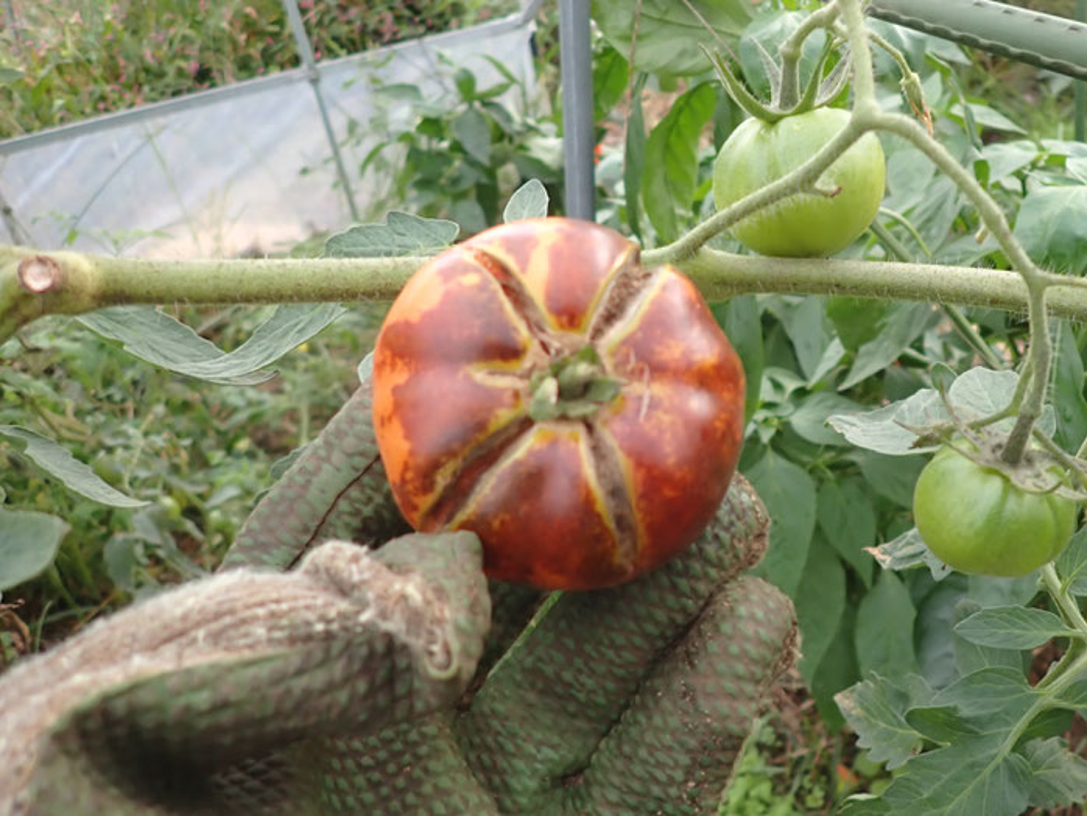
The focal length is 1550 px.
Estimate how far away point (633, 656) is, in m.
0.34
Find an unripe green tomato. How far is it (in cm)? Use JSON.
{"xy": [801, 209], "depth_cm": 33.0}
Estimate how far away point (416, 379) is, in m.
0.29
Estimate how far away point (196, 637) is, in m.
0.27
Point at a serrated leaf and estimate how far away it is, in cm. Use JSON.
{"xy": [198, 351], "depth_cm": 36.5}
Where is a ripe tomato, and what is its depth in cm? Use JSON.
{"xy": [556, 402], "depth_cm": 28.6}
